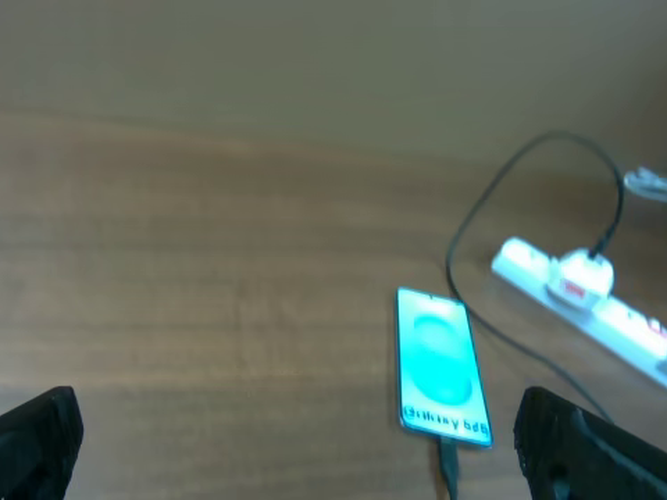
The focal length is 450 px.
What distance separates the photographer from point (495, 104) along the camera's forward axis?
68.1 cm

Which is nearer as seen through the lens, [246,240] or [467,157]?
[246,240]

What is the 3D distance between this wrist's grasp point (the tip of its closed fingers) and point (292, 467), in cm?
21.5

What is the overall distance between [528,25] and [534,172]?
259 millimetres

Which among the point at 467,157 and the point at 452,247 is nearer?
the point at 452,247

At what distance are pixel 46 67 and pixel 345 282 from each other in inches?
16.78

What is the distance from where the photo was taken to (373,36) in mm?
571

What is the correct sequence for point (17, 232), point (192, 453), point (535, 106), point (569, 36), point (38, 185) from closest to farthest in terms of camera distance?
point (192, 453), point (17, 232), point (38, 185), point (569, 36), point (535, 106)

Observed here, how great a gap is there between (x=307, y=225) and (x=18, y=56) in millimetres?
380

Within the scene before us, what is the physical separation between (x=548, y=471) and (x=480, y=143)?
695 millimetres

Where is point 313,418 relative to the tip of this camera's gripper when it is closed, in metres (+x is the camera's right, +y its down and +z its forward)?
(-0.007, 0.084, 0.218)

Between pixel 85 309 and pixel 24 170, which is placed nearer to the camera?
pixel 85 309

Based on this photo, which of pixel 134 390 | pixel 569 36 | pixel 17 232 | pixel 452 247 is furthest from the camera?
pixel 569 36

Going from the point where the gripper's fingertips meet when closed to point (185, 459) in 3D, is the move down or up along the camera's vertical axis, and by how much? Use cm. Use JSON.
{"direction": "down", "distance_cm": 9.3}

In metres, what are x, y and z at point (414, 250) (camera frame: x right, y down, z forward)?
(0.089, 0.001, 0.508)

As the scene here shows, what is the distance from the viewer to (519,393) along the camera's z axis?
38.6cm

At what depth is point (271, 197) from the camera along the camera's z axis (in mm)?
515

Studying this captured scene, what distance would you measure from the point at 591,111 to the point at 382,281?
0.517m

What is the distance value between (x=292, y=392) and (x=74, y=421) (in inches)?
9.68

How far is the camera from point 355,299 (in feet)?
1.378

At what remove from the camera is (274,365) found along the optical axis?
33.8 cm

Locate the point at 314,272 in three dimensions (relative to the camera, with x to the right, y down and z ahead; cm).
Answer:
(-1.9, 2.2, 43.3)

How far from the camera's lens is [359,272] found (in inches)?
17.76

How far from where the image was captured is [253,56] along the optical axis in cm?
54.9

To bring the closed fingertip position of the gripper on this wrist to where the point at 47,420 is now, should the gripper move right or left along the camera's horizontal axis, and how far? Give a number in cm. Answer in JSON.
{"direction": "left", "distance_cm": 4.5}

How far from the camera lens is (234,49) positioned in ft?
1.767

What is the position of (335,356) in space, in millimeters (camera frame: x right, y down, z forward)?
(1, 85, 362)
